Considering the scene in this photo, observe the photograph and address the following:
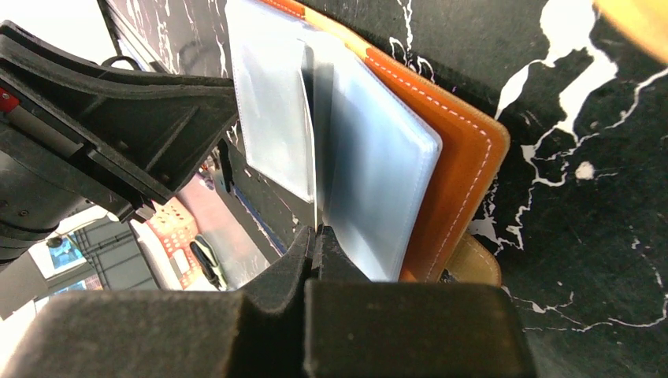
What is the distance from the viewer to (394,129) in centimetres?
10.7

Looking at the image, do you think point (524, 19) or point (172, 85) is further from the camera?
point (172, 85)

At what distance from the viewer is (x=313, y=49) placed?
13.4 centimetres

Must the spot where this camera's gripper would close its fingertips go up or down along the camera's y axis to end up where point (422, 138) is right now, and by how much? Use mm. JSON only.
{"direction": "up", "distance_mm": 33}

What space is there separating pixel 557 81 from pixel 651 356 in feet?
0.249

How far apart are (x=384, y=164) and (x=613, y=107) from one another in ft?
0.203

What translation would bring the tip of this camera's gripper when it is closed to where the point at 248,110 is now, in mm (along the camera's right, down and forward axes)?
(-40, -63, 41)

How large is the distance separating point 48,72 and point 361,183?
14.2 centimetres

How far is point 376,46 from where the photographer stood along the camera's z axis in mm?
120

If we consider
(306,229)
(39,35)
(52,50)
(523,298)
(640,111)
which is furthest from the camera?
(39,35)

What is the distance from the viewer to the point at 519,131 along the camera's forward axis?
92 mm

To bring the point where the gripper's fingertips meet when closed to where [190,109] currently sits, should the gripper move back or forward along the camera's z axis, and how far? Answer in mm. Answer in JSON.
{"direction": "forward", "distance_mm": 51}

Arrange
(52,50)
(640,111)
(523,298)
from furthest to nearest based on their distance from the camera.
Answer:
(52,50)
(523,298)
(640,111)

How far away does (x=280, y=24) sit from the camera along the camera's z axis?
0.466 feet

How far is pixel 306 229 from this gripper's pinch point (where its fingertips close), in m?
0.010

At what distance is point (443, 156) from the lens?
10.2 centimetres

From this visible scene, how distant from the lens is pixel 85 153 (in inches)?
6.66

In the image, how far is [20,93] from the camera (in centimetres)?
14.2

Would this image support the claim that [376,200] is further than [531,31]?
Yes

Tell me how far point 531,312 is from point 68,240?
3.015 meters

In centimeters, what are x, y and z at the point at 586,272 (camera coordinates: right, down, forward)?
(6.9, 2.2, 9.3)

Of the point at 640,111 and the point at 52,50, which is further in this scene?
the point at 52,50

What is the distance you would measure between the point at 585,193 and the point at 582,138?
0.047 feet

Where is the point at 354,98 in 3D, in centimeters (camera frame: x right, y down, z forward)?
(0.7, -3.4, 12.4)

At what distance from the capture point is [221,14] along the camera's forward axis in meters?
0.210

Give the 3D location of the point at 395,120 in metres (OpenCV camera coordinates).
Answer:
(0.019, -0.022, 0.106)

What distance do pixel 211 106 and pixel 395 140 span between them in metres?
0.142
